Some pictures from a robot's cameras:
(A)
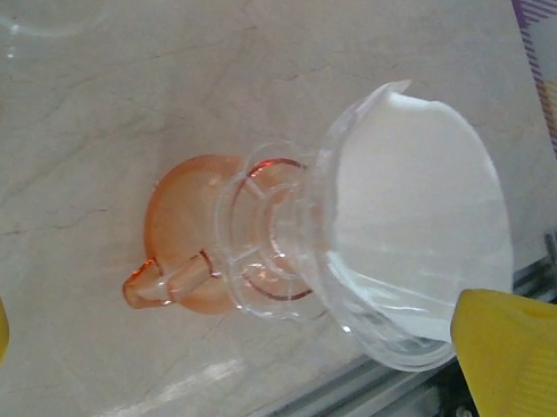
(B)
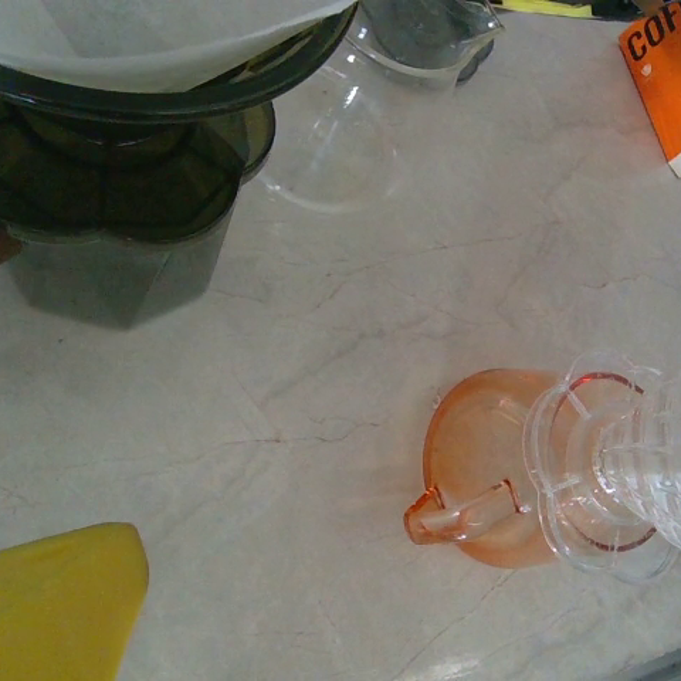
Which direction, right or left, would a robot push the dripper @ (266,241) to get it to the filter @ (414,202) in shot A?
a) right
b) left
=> a) right
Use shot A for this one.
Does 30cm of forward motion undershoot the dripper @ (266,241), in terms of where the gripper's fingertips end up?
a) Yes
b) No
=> b) No
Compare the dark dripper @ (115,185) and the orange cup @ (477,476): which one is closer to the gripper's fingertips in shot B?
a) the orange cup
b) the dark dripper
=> b) the dark dripper
